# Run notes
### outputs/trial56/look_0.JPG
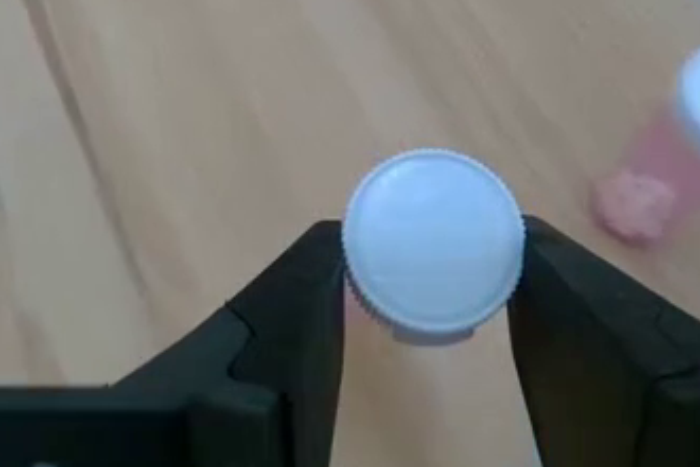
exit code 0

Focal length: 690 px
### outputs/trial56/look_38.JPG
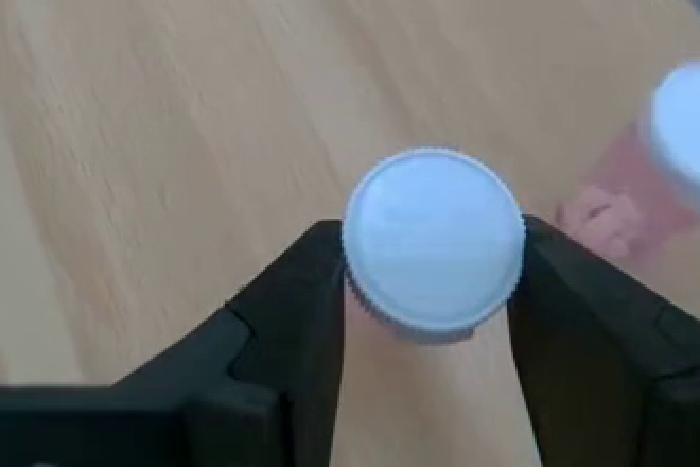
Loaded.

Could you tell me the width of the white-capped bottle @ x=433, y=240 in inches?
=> 1.0 inches
